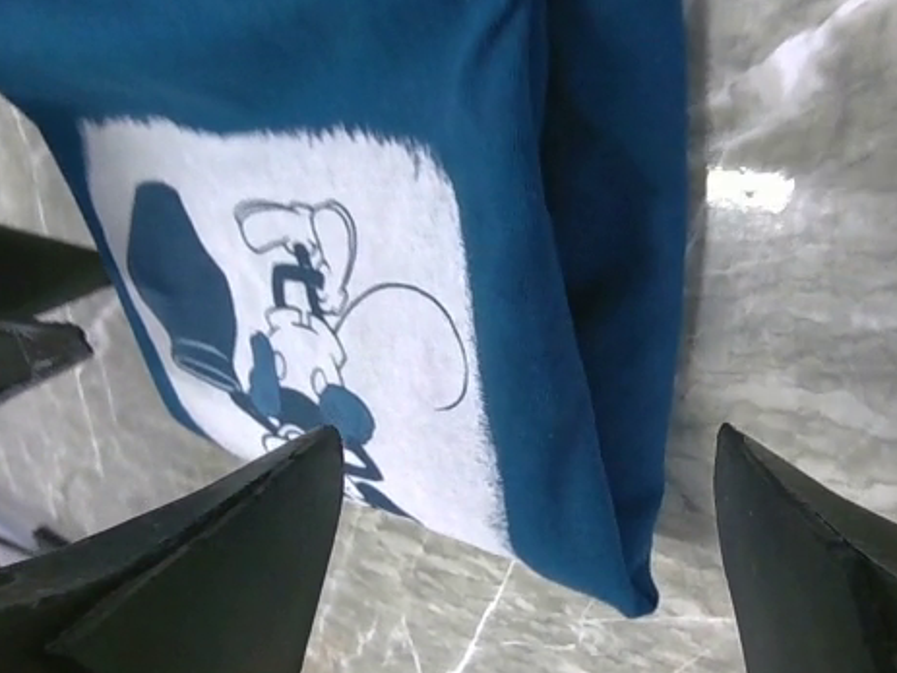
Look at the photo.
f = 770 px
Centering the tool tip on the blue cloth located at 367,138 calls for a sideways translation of 0.042 m to the left.
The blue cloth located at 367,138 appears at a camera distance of 0.190 m.
